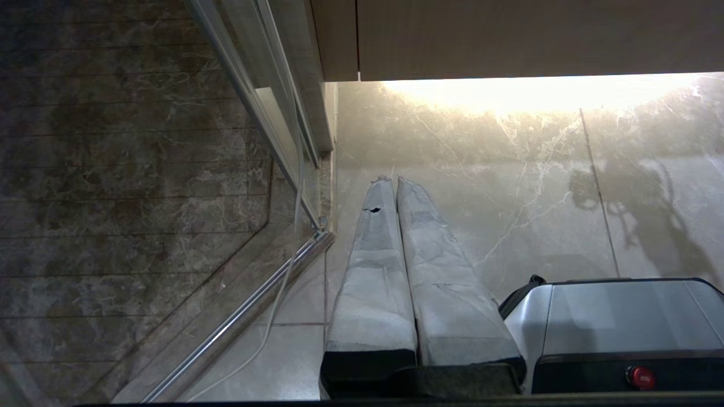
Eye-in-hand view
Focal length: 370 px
In this image, point <213, 388> is behind point <693, 366> by roughly 20.2 cm.
The range from the camera to the floor seen at <481, 169> is 82.1 cm.
Seen from the camera, point <339, 133> lies further off than point <260, 277> by about 15.7 cm.
The distance from point <339, 133> to the floor seen at <481, 169> is 33.1 cm.
The camera depth at point <285, 85> is 48.2 cm.
As the crow flies, point <693, 366> to point <285, 85> is 62.4 cm.
